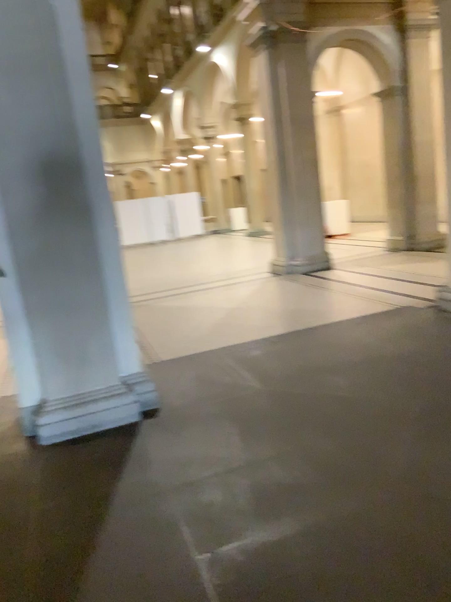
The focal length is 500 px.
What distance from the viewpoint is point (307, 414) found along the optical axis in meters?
3.47

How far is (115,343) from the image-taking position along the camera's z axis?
3797 mm

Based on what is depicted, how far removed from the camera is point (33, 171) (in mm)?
3328

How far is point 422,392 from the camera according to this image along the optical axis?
3537mm

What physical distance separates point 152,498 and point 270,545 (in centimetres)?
75

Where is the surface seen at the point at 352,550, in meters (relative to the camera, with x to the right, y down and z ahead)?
(0.55, 1.09, 2.14)

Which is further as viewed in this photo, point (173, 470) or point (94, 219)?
point (94, 219)

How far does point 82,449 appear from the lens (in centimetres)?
337

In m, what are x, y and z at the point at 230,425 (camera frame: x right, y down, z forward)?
(0.04, 0.91, 3.46)

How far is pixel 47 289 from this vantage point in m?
3.49

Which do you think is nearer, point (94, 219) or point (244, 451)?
point (244, 451)

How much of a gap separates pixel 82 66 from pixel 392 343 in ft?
11.4

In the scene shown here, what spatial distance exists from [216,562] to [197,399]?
1.85 m

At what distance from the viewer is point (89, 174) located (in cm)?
358

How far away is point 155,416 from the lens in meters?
3.77

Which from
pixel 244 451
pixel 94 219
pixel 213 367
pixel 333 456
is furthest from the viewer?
pixel 213 367

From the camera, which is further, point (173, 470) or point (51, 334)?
point (51, 334)

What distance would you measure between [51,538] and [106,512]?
28 centimetres

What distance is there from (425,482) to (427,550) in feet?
1.63

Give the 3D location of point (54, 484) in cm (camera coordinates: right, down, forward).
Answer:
(-101, 113, 297)

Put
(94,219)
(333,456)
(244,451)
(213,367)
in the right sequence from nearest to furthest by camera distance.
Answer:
(333,456) < (244,451) < (94,219) < (213,367)

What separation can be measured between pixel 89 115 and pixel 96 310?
1.39 metres

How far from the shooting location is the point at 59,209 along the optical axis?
3.44 m
